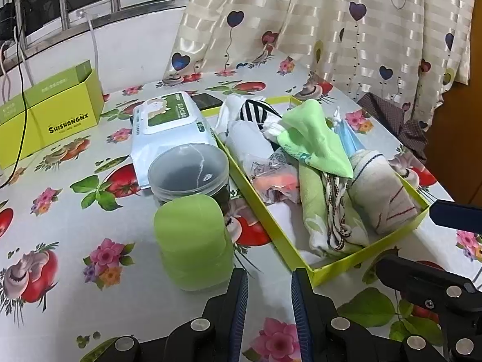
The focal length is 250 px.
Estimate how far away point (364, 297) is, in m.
0.188
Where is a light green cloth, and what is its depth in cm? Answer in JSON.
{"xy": [318, 138], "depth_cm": 21.2}
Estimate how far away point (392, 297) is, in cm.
18.6
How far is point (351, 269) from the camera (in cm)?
20.7
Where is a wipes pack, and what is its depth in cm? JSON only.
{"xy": [171, 122], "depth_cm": 24.7}
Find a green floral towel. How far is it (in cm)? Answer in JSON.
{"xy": [318, 208], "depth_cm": 20.3}
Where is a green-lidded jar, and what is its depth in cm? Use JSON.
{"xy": [191, 240], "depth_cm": 14.9}
